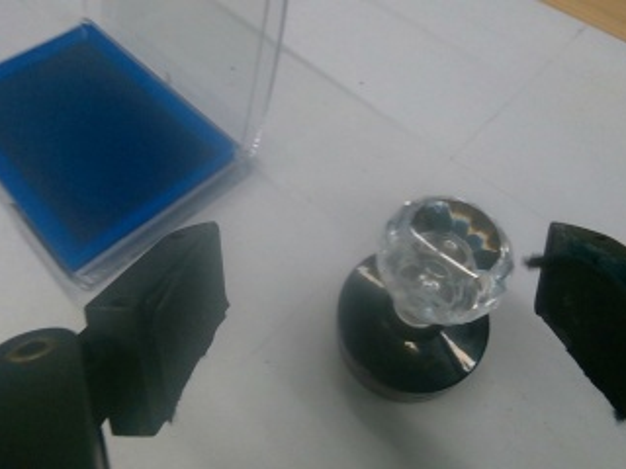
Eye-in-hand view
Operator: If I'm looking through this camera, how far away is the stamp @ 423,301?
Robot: 10.1 cm
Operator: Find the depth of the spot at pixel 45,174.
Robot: 19.3 cm
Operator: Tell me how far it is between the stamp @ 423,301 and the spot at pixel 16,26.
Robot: 30.1 cm
